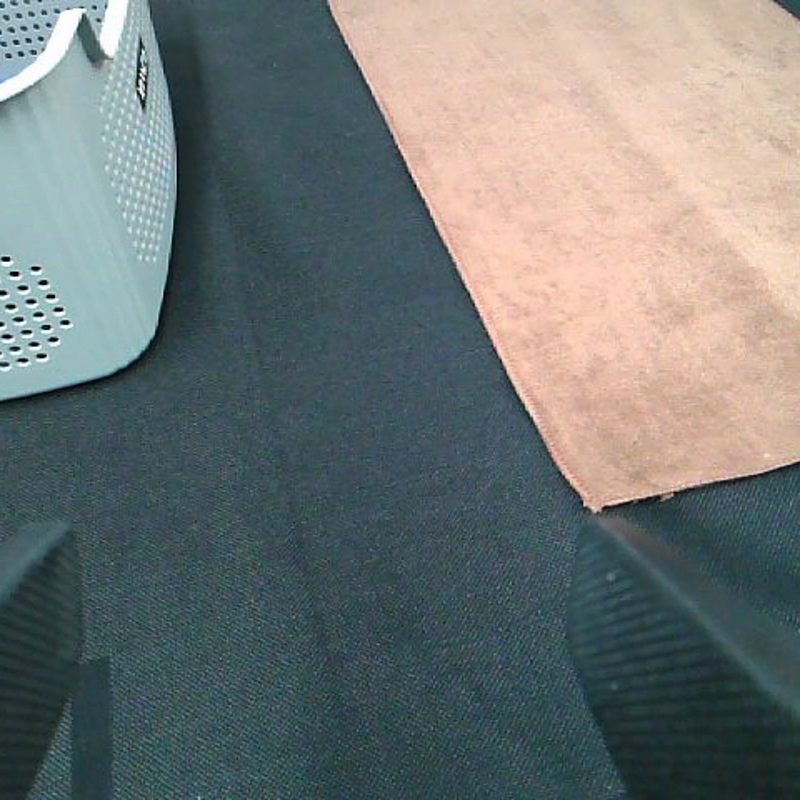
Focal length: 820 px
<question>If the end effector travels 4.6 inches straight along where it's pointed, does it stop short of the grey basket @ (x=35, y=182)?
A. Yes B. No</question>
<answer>A.</answer>
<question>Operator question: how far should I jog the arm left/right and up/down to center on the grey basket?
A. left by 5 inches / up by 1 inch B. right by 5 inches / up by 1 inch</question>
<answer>A.</answer>
